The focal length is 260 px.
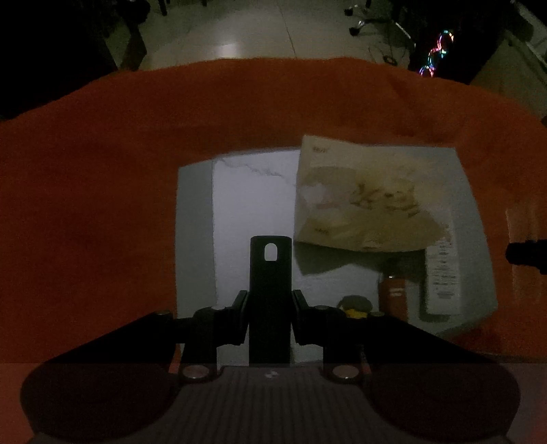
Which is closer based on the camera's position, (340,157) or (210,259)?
(340,157)

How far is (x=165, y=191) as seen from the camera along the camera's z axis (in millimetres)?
295

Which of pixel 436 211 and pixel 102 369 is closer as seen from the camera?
pixel 102 369

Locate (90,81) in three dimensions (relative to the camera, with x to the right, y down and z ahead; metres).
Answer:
(-0.678, -0.586, 0.631)

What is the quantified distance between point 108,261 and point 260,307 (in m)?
0.229

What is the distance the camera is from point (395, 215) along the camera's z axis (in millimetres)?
214

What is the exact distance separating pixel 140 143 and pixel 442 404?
39.7 cm

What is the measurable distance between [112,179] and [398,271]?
1.249 feet

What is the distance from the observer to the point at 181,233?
0.279 metres

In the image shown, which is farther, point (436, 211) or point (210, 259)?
point (210, 259)

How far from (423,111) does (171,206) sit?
428 millimetres

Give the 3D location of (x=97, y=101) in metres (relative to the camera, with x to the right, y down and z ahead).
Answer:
(-0.319, -0.251, 0.334)

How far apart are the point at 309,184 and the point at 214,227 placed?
121 millimetres

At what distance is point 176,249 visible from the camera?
27.4cm

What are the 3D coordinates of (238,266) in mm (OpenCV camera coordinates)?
(-35, 30, 265)

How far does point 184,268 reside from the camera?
0.879ft

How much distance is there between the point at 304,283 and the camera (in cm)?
25.8

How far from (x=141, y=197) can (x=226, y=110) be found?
0.172m

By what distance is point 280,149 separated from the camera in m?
0.309

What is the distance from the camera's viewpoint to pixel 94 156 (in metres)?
0.304

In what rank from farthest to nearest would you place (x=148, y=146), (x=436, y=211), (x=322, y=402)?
1. (x=148, y=146)
2. (x=436, y=211)
3. (x=322, y=402)

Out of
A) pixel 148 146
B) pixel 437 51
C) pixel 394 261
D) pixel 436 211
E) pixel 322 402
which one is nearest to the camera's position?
pixel 322 402

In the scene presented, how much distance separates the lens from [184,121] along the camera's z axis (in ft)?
1.066
